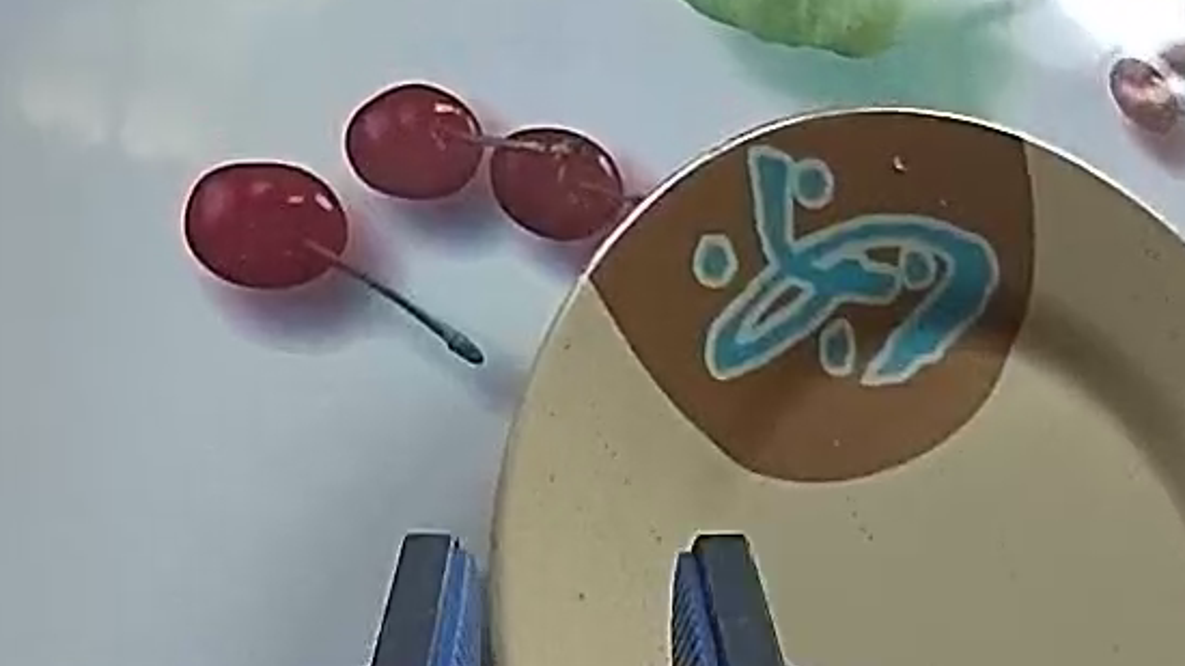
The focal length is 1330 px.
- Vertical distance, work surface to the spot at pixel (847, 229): 1.6 cm
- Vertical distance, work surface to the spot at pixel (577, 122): 0.0 cm
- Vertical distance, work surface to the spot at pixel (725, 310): 1.5 cm
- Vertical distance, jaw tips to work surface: 2.5 cm
